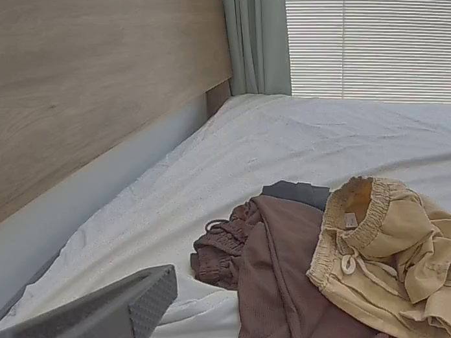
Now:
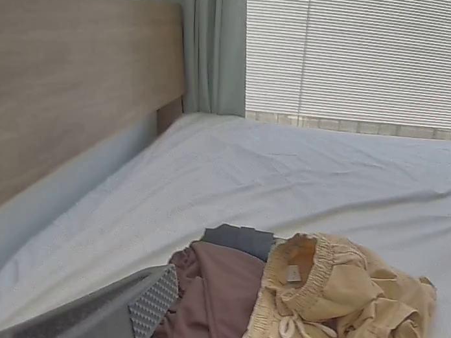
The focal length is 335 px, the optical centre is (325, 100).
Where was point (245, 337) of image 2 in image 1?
[309, 273]
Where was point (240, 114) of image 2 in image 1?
[286, 92]
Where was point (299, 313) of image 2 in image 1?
[359, 251]
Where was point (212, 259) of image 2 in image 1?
[273, 209]
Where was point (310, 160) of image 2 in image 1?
[358, 127]
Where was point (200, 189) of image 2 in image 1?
[255, 156]
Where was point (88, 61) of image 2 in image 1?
[140, 44]
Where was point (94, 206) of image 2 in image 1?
[155, 178]
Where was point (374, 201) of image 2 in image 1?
[425, 157]
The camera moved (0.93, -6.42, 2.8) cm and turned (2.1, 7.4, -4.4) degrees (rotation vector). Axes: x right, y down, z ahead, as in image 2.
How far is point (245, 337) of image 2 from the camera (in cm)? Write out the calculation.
Same point in image 1: (309, 273)
Lens distortion: too large to triangulate
Estimated depth: about 35.9 cm
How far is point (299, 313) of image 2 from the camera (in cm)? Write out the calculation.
Same point in image 1: (359, 251)
Lens distortion: too large to triangulate
Estimated depth: about 42.2 cm
